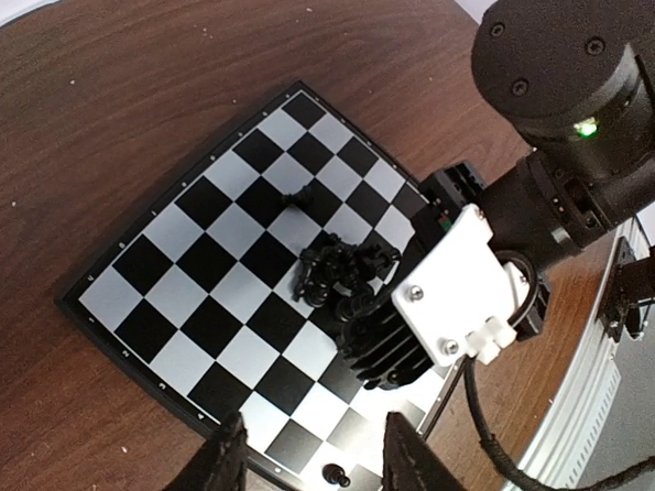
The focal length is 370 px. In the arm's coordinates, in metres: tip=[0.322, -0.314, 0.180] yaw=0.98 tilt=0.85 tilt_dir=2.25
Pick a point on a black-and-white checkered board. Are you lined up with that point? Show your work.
Black-and-white checkered board: at (188, 303)
Where the gripper would land if it went straight down: (242, 397)
Gap right in the picture ≈ -0.039 m
Gap up in the picture ≈ 0.060 m
Picture right, in the arm's axes = (cos(yaw), sin(yaw)) = (cos(0.98), sin(0.98)) = (0.557, 0.830)
Picture up, in the arm's axes = (-sin(yaw), cos(yaw)) = (-0.830, 0.557)
Move = gap right × picture right + gap up × picture up = -0.039 × (0.557, 0.830) + 0.060 × (-0.830, 0.557) = (-0.072, 0.001) m
New position = tip + move = (0.322, -0.314) + (-0.072, 0.001) = (0.250, -0.313) m
Length of the move = √((-0.072)² + 0.001²) = 0.072 m
Lined up (within 0.02 m)? 0.072 ≥ 0.02, so no
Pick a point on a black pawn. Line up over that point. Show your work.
Black pawn: at (333, 473)
Where the gripper would land if it went straight down: (242, 397)
Gap right in the picture ≈ 0.066 m
Gap up in the picture ≈ -0.058 m
Picture right, in the arm's axes = (cos(yaw), sin(yaw)) = (cos(0.98), sin(0.98)) = (0.557, 0.830)
Picture up, in the arm's axes = (-sin(yaw), cos(yaw)) = (-0.830, 0.557)
Move = gap right × picture right + gap up × picture up = 0.066 × (0.557, 0.830) + (-0.058) × (-0.830, 0.557) = (0.085, 0.022) m
New position = tip + move = (0.322, -0.314) + (0.085, 0.022) = (0.407, -0.292) m
Length of the move = √(0.085² + 0.022²) = 0.088 m
Lined up already (within 0.02 m)? 0.088 ≥ 0.02, so no
